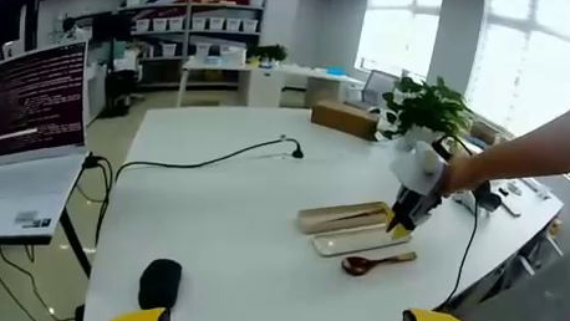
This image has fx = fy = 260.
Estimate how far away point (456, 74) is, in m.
2.496
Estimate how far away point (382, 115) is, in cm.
112.8
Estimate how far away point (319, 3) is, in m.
4.954
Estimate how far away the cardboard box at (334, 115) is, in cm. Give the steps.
Real span ≈ 30.1 cm
Edge pixels: (312, 108), (375, 128)
Span in the image = √((375 - 312)² + (128 - 108)²) = 66 px
Depth = focal length · real span / span in the image = 260 · 30.1 / 66 = 118.6 cm
